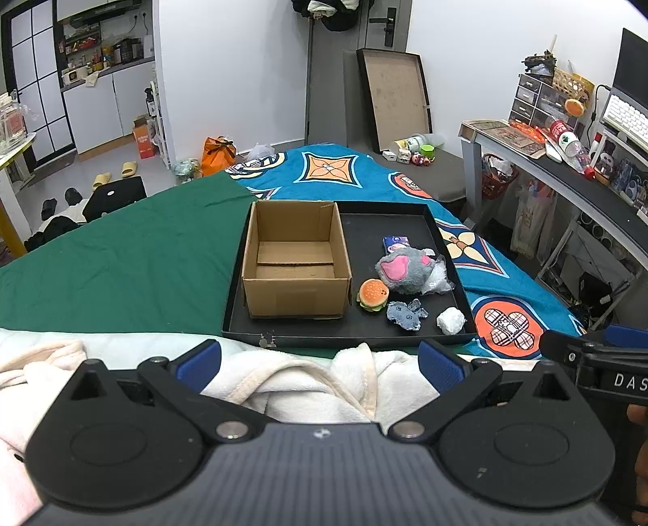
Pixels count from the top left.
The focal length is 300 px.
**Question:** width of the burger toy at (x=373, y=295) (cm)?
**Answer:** Edge to edge, the burger toy at (x=373, y=295) spans 4.7 centimeters.

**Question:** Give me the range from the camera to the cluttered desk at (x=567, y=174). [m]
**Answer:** Relative to the camera, the cluttered desk at (x=567, y=174) sits at a depth of 0.451 meters.

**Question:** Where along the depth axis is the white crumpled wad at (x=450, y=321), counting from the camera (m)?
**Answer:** The white crumpled wad at (x=450, y=321) appears at a camera distance of 0.432 meters.

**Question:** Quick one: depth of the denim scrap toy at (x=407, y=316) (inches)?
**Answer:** The camera sees the denim scrap toy at (x=407, y=316) at a depth of 17.4 inches.

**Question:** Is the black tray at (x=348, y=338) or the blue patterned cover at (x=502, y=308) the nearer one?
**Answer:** Of the black tray at (x=348, y=338) and the blue patterned cover at (x=502, y=308), the shallower in depth is the black tray.

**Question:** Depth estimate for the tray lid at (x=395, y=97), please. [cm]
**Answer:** The camera sees the tray lid at (x=395, y=97) at a depth of 95.9 centimeters.

